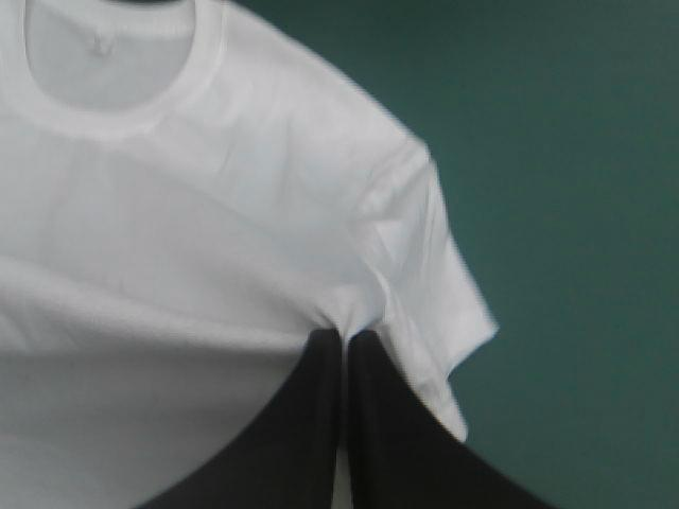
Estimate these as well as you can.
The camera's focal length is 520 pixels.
Please identify which of the point at 457,93 and the point at 431,453 is nearest the camera. Reply in plain English.
Answer:
Looks like the point at 431,453.
From the point at 507,411, how far is the point at 431,453, in metres? Reply in plain English.
Answer:
About 0.285 meters, straight-line.
Distance of the point at 482,493 from the lens, in metres? Reply in plain English.
Answer:
Approximately 0.062 meters.
Can you tell how far the point at 576,278 is from the camera, in metres? Reply in plain English.
Answer:
Its depth is about 0.345 meters.
How far away from the viewer does the point at 507,411 sit, in metres? Reply in plain English.
Answer:
The depth is 0.329 meters.
Estimate the distance from the camera to the point at 575,281. Report lengths in metres. Reply in plain English.
Answer:
Roughly 0.345 meters from the viewpoint.
